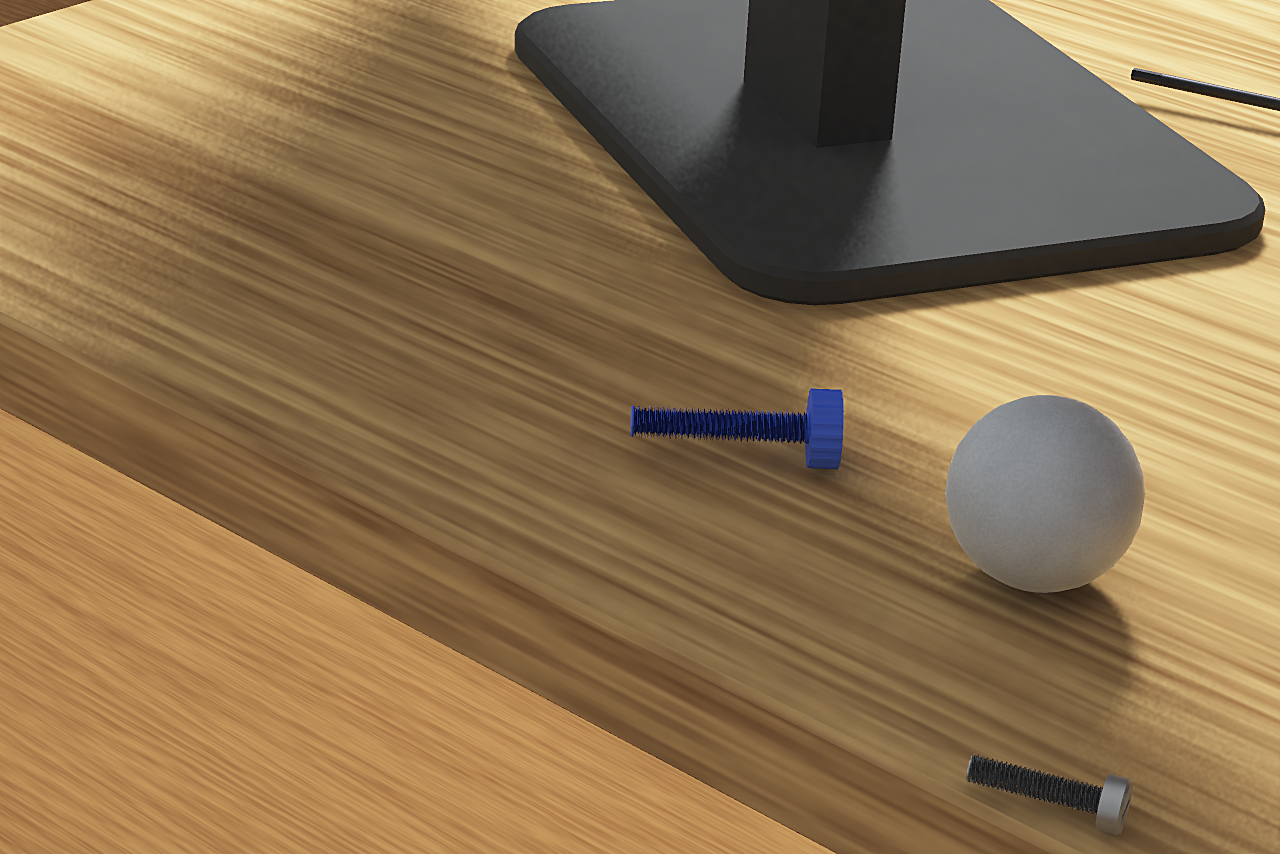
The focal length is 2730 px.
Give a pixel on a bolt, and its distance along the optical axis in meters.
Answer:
(1058, 790), 0.537 meters

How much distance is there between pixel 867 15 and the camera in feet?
2.617

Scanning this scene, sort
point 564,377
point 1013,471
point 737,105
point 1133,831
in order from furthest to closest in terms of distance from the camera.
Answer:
1. point 737,105
2. point 564,377
3. point 1013,471
4. point 1133,831

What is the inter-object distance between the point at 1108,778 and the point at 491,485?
0.584 feet

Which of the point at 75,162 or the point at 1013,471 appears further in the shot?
the point at 75,162

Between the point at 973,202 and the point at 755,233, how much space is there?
0.070 meters

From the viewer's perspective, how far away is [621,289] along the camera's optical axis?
743mm

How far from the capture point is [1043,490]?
0.588 metres

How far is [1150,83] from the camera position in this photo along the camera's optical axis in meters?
0.884

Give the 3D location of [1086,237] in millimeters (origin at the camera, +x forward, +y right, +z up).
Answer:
(764, 125, 53)

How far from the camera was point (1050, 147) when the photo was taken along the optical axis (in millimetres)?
822

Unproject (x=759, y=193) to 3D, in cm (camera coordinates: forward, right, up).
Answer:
(78.1, 3.4, 6.7)

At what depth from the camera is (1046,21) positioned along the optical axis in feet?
3.116

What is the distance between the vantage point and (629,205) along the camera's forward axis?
793 mm

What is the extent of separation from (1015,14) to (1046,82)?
3.61 inches

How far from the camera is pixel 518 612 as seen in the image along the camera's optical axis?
0.614m

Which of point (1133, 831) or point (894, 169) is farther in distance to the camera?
point (894, 169)

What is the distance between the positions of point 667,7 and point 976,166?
0.507ft
